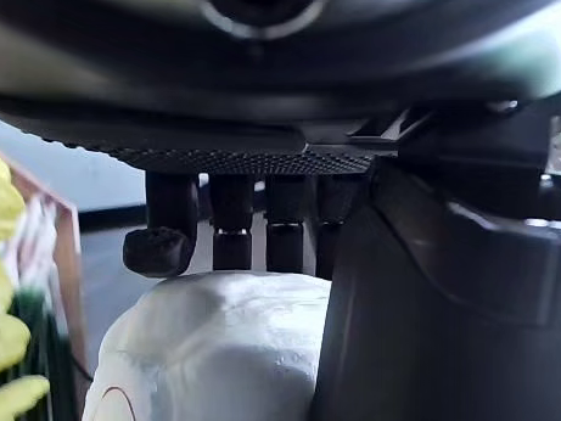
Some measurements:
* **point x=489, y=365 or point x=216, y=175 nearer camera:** point x=489, y=365
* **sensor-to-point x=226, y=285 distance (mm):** 99
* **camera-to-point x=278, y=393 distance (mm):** 75
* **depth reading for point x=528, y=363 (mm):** 47
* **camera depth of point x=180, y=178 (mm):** 125
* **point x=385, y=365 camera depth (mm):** 56
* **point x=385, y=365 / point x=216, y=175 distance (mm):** 100
